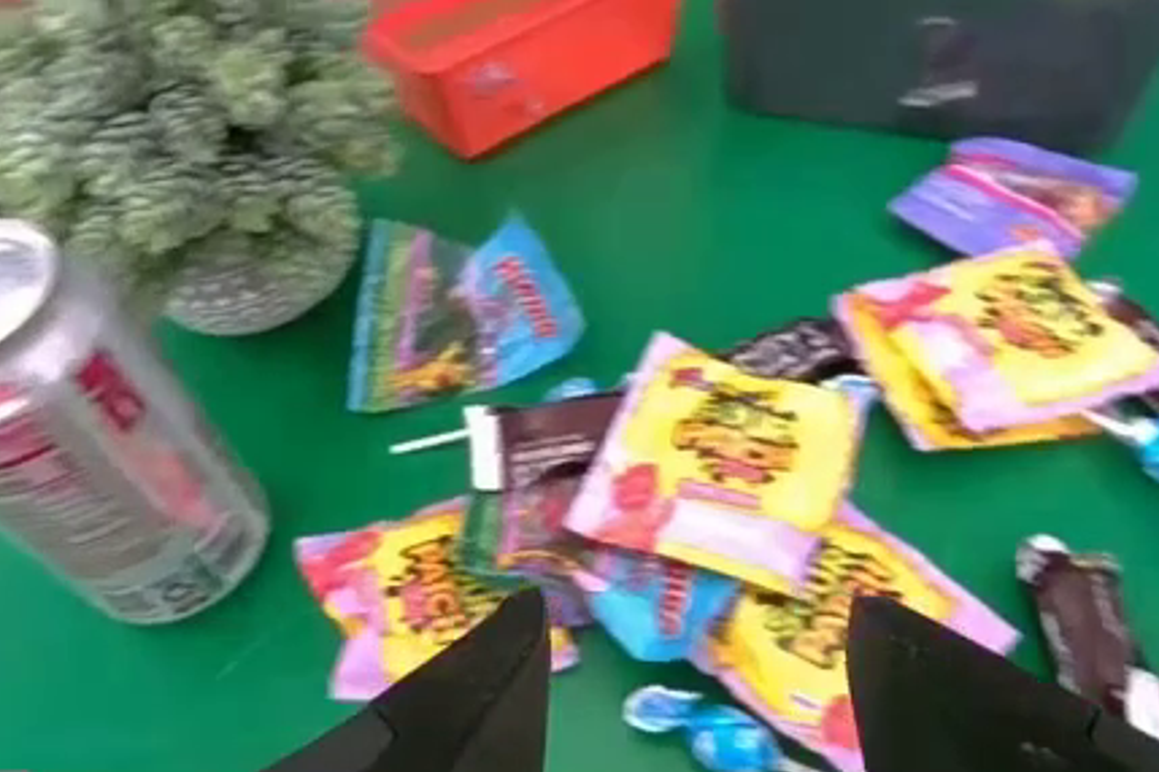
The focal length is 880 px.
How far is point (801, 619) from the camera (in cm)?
25.2
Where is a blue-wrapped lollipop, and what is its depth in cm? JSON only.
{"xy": [730, 743], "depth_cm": 23.7}
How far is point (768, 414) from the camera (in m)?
0.284
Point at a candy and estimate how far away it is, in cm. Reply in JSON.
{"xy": [719, 476], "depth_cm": 26.8}
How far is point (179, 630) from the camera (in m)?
0.292
